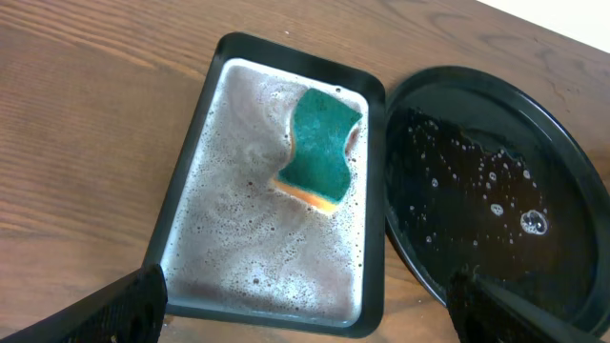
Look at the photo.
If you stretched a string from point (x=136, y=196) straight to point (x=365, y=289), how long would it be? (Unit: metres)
0.220 metres

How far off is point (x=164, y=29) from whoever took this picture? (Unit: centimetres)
34.5 centimetres

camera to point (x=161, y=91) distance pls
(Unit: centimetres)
31.4 centimetres

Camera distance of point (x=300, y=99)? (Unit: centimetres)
32.5 centimetres

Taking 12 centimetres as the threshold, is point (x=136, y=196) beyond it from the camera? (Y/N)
Y

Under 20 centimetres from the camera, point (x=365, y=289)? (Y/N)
N

